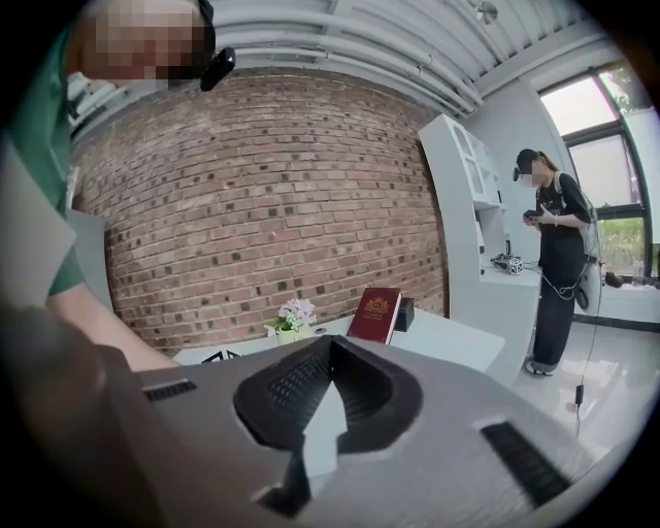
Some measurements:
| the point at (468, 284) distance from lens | 83.7 centimeters. |
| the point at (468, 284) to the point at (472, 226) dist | 38.1 centimeters. |
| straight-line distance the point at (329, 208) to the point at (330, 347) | 75.7 centimeters. |
